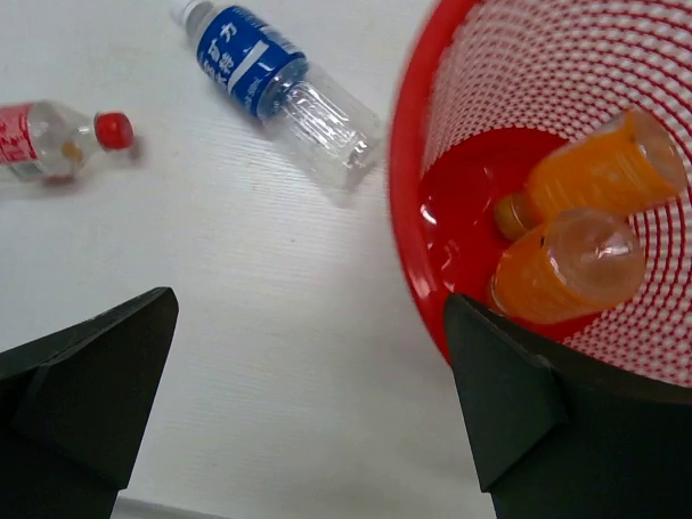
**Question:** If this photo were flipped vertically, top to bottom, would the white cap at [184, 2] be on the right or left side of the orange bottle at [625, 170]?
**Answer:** left

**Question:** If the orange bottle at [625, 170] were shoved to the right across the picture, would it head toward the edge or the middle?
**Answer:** the edge

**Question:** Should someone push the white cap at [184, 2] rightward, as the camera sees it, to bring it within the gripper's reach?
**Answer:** yes

